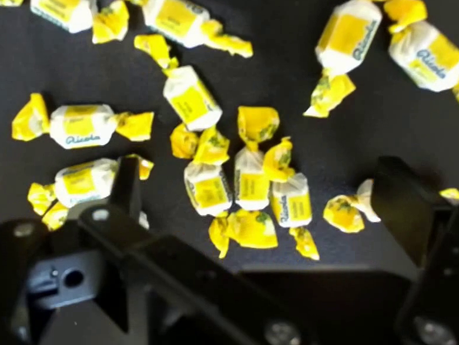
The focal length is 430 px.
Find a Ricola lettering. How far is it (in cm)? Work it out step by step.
Location: (362, 45)
Edge pixels: (356, 59), (373, 21)
Apparent size = √((373 − 356)² + (59 − 21)²) = 42 px
Real size ≈ 1.3 cm
Distance from the camera = focal length × real size ÷ apparent size = 430 × 1.3 ÷ 42 = 13.3 cm
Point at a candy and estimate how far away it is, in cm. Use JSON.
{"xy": [423, 51], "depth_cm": 14.7}
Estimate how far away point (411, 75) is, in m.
0.155
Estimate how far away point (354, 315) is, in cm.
8.3
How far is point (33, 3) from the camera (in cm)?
15.3
